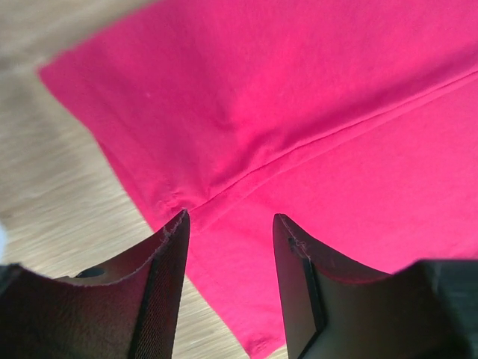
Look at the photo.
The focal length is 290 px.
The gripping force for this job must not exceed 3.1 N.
**Question:** Find the distance between the cloth at <314, 112> and the camera. Answer in centimeters.
**Answer:** 19.0 centimetres

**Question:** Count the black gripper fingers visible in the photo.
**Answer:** There are two black gripper fingers.

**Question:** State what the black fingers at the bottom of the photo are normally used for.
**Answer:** They are normally used for gripping and picking up objects.

**Question:** Sideways move to line up with the cloth at <314, 112>, please. Answer in centimeters.
**Answer:** Right by 5.2 centimetres

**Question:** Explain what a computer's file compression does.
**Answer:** It reduces the amount of storage space that files take up.

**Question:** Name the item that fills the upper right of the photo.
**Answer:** It is a bright pink piece of cloth.

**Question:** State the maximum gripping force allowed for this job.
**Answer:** The maximum gripping force allowed is 3.1 N.

